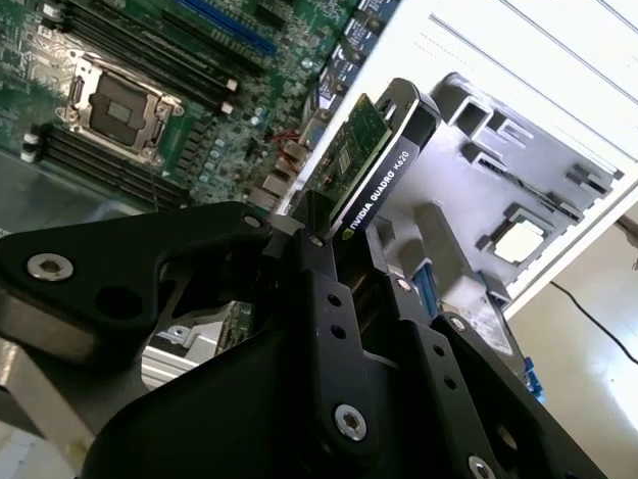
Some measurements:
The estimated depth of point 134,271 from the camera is 7 cm.
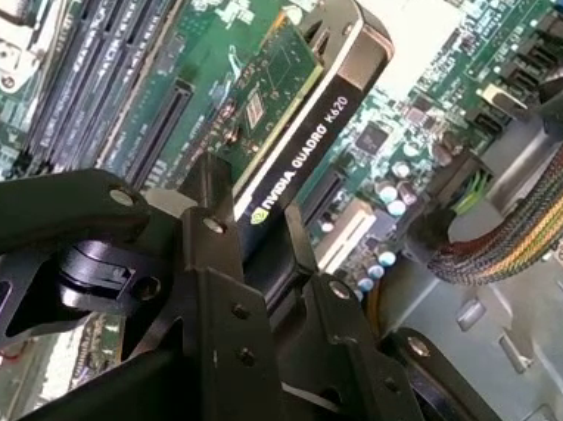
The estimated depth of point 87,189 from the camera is 11 cm.
